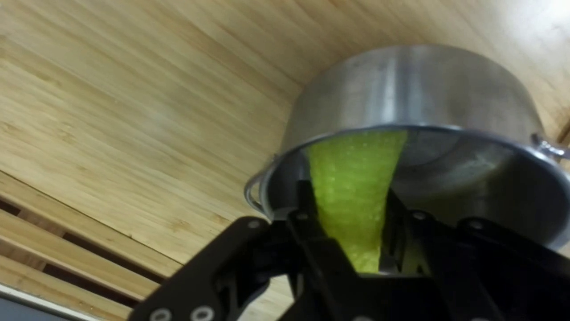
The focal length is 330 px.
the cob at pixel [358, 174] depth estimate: 137 mm
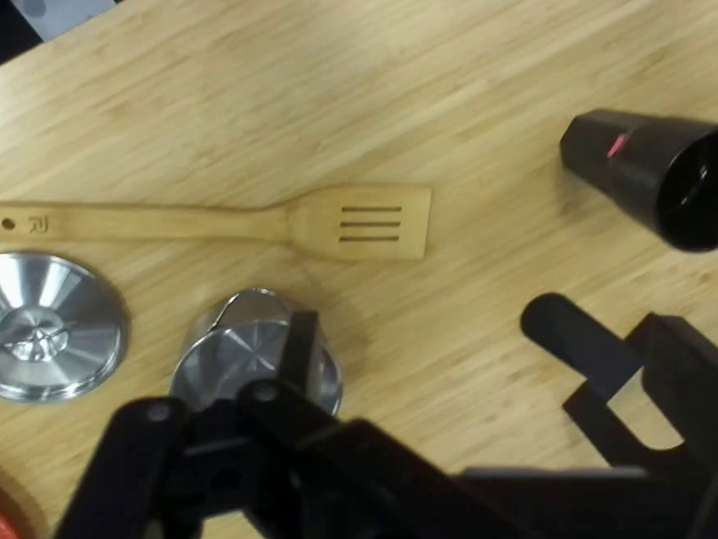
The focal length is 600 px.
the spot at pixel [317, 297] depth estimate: 463 mm
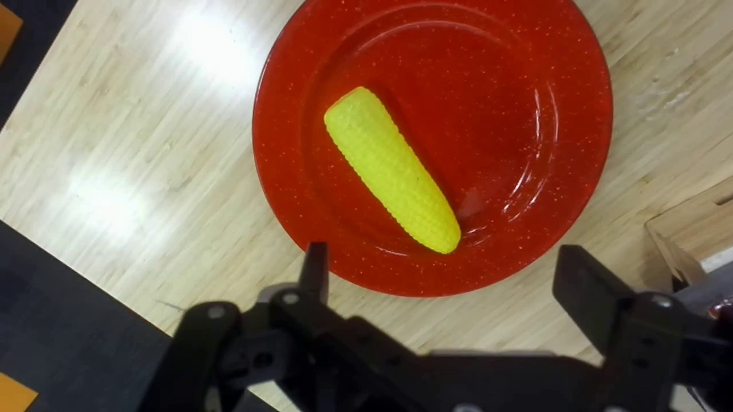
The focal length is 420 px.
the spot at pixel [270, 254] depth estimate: 376 mm
